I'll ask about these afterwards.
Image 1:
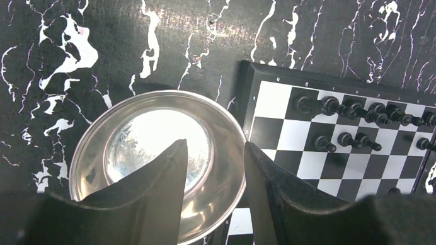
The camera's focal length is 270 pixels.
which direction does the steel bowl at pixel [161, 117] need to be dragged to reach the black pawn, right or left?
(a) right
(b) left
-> (a)
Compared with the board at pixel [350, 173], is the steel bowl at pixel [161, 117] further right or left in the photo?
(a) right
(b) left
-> (b)
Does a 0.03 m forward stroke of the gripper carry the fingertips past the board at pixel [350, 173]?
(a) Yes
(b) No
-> (b)
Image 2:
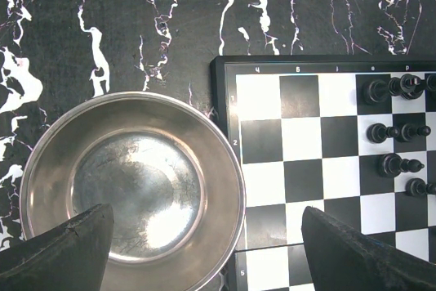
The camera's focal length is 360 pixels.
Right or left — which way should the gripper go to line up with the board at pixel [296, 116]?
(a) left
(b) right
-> (b)
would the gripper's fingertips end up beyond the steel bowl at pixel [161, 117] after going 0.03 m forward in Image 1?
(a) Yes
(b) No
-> (b)
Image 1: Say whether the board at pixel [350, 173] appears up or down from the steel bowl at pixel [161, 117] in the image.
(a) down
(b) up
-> (a)
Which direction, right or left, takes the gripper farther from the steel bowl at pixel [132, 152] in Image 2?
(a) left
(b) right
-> (b)
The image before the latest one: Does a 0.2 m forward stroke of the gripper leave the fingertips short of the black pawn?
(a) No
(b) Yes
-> (a)
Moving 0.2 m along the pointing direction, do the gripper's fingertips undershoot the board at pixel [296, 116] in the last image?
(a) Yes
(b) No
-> (b)
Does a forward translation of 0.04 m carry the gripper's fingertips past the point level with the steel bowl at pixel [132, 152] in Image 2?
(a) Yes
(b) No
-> (b)
